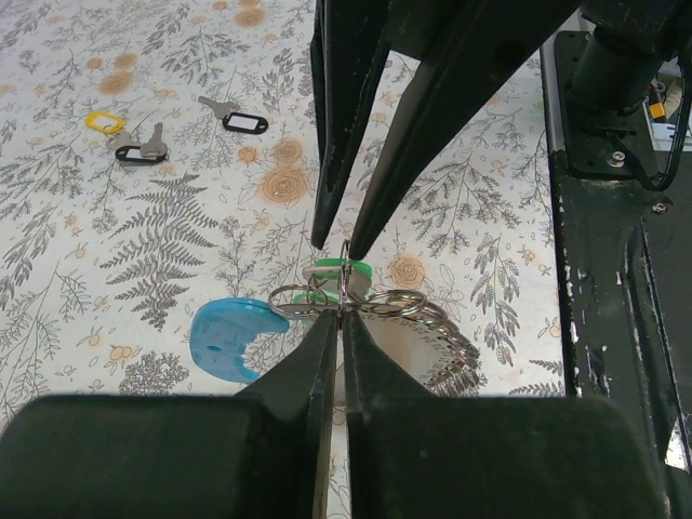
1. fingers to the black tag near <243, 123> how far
Estimated at 33.5 cm.
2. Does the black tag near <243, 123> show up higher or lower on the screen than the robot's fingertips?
The black tag near <243, 123> is higher in the photo.
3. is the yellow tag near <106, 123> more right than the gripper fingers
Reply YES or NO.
NO
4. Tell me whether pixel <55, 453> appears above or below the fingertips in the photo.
In the photo, pixel <55, 453> is below the fingertips.
